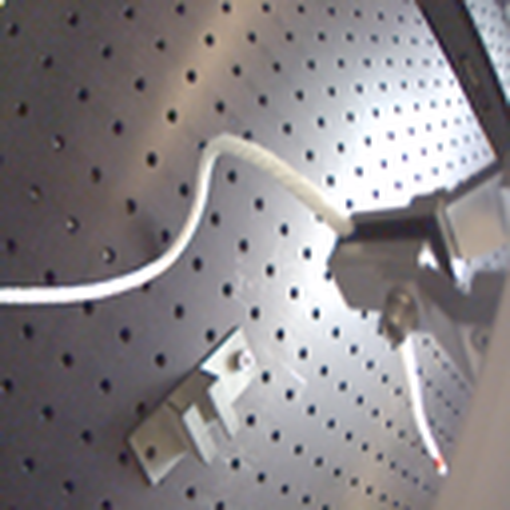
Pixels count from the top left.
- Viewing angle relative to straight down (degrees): 35 degrees
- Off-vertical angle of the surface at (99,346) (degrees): 90 degrees
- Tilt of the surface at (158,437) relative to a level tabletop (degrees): 3 degrees
